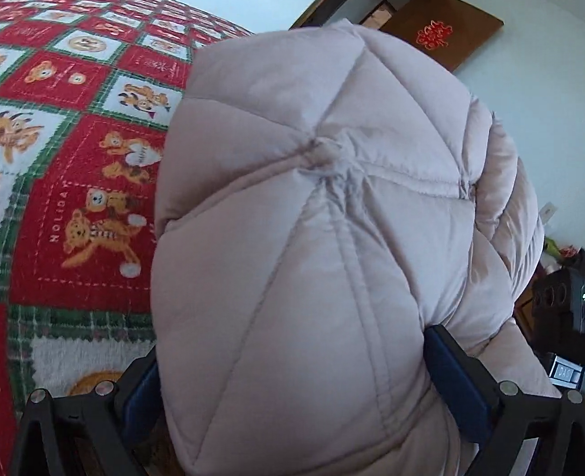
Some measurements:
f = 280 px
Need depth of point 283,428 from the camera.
Around 6.1 centimeters.

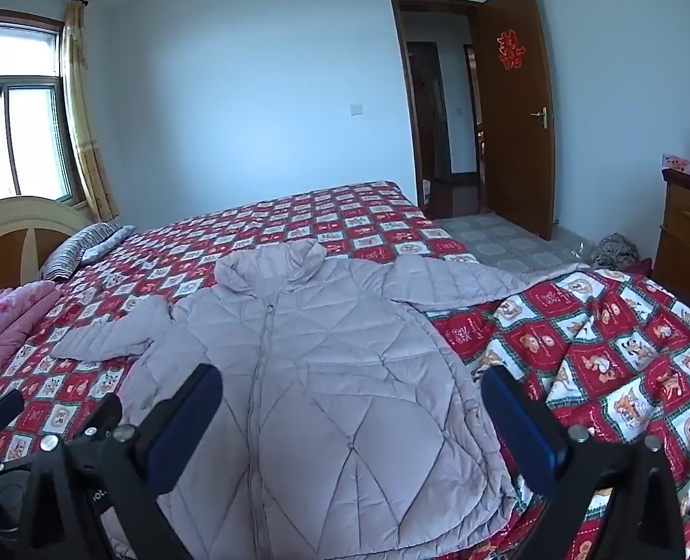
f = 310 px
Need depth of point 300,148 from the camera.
Around 221.5 centimeters.

